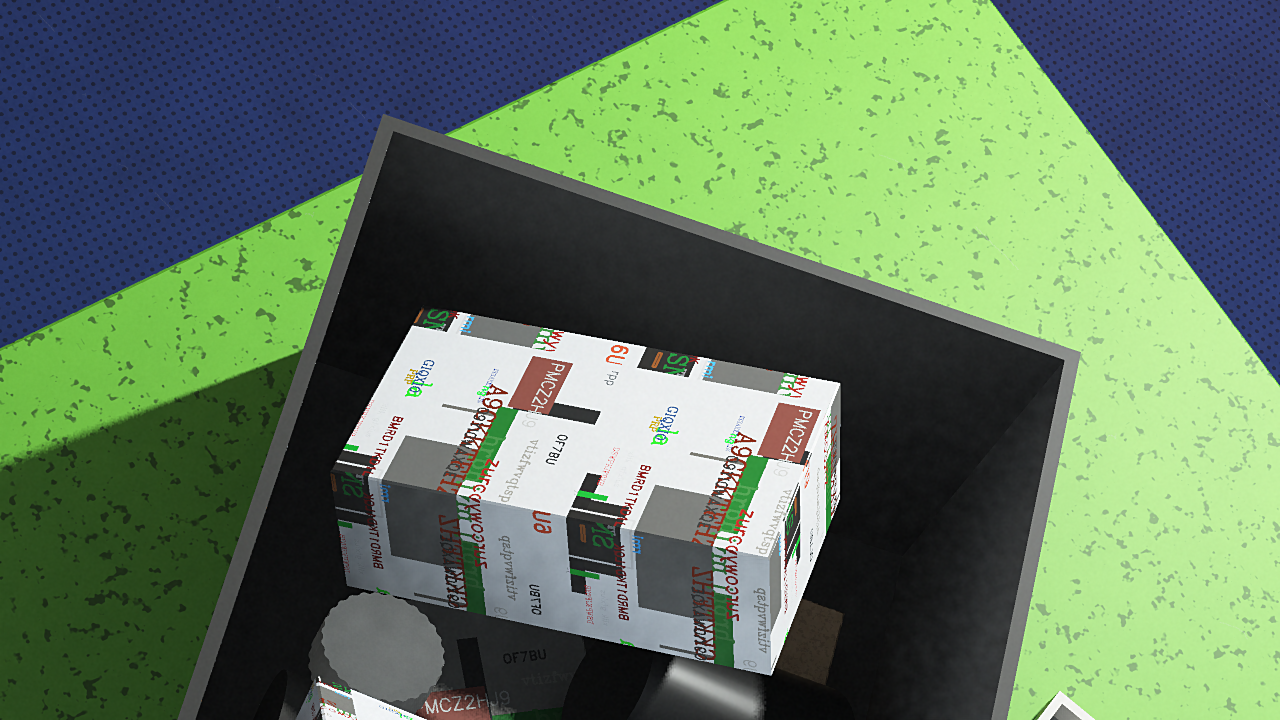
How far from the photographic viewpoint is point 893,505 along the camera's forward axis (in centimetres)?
143.2

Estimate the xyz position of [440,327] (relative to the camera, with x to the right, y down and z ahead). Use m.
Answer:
(-0.081, -0.013, 1.279)

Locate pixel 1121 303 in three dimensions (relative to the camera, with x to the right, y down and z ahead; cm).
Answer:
(24.0, -2.8, 156.7)

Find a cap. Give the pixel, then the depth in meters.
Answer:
[379, 650], 1.242 meters

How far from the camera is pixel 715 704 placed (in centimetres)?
131.0

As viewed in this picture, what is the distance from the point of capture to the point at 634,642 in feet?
4.040

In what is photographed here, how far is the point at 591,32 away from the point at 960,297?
1051mm

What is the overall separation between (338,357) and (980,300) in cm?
32.6

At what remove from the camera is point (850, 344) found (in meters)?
1.315

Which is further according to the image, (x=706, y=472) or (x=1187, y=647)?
(x=1187, y=647)

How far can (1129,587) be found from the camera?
1499 millimetres

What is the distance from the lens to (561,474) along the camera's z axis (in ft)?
3.980

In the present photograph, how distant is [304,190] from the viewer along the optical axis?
2428 mm

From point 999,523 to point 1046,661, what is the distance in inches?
7.46

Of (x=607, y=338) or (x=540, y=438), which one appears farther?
(x=607, y=338)

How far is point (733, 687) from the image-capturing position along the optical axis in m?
1.319

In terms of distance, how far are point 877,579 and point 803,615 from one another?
0.239 ft
